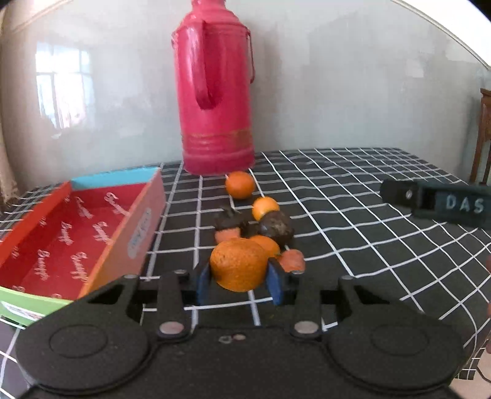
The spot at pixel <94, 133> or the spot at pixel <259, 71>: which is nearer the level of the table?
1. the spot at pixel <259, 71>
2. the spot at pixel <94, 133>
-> 2.
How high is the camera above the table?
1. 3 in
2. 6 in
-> 2.
